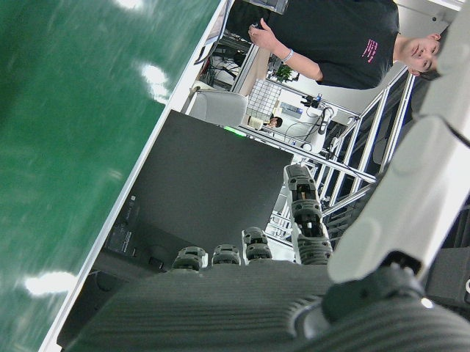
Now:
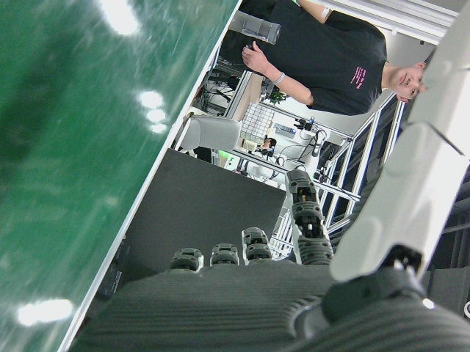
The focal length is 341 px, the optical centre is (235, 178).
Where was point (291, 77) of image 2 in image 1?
[299, 53]
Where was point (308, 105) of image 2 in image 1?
[317, 80]
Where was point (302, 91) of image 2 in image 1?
[311, 67]
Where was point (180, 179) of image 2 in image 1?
[188, 141]
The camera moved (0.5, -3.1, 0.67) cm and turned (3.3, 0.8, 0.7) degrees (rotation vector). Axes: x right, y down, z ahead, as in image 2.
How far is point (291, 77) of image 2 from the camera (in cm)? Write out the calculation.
Match in image 1: (299, 53)
Lens distortion: small
With the camera's turn undone = (299, 53) rotated by (-3.3, -0.8, -0.7) degrees = (292, 74)
Disparity in y = 74 - 77 = -3 px, too small to triangulate
Depth by eye ~ 158.5 cm
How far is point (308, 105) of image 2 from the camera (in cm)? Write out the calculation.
Match in image 1: (317, 80)
Lens distortion: small
With the camera's turn undone = (317, 80) rotated by (-3.3, -0.8, -0.7) degrees = (310, 100)
Disparity in y = 100 - 105 = -5 px, too small to triangulate
Depth by eye ~ 165.0 cm
